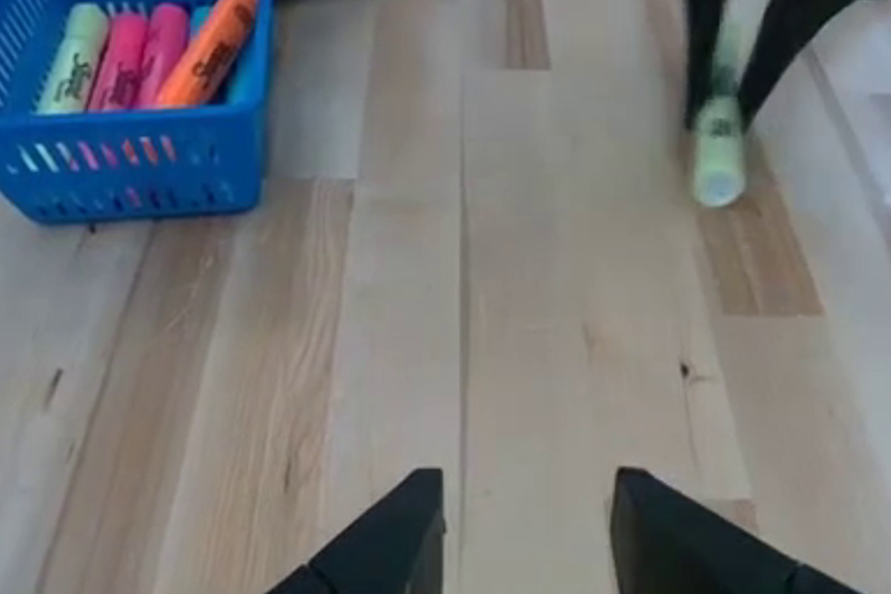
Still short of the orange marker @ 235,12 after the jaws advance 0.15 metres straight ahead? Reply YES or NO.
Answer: YES
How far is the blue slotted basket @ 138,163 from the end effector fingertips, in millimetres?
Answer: 224 millimetres
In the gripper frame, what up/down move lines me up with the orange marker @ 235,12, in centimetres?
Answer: 9.2 centimetres up
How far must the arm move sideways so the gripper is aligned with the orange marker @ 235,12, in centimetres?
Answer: 10.8 centimetres to the left
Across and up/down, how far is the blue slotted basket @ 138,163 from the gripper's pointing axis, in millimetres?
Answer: 128 millimetres to the left and 36 millimetres up
